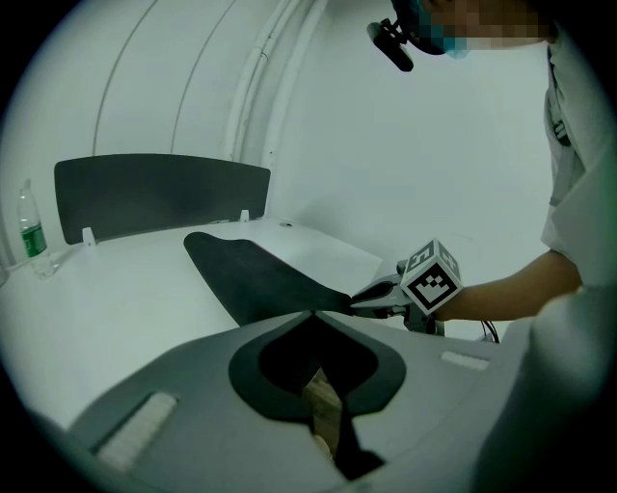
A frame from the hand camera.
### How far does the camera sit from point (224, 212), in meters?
From the viewpoint of this photo, point (224, 212) is 0.54 m away.

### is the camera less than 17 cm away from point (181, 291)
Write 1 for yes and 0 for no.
0

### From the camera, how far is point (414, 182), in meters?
In camera coordinates, point (414, 182) has a depth of 0.50 m.

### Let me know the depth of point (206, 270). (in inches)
From the viewpoint of this photo, point (206, 270) is 10 in away.

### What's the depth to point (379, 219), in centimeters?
Measured from the camera, point (379, 219) is 61 cm away.

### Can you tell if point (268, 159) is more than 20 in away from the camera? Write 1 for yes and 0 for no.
1

